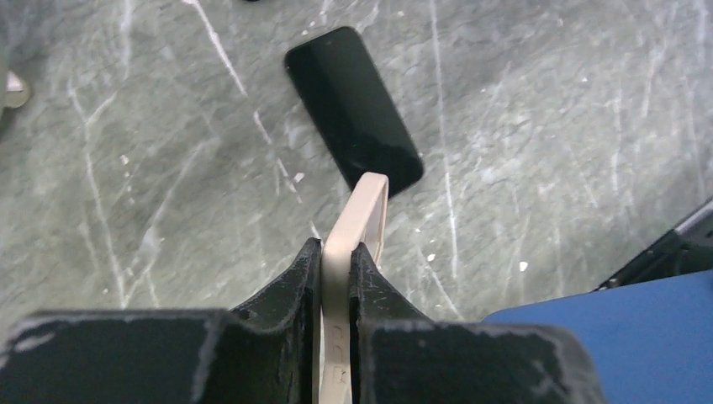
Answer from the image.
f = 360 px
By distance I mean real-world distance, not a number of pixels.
The straight-line distance between point <388, 151> and point <524, 354> is 29 centimetres.
Of the pair point <78, 77> and point <524, 354>, the one farther out is point <78, 77>.
The photo places point <433, 295> at a depth of 34 centimetres.
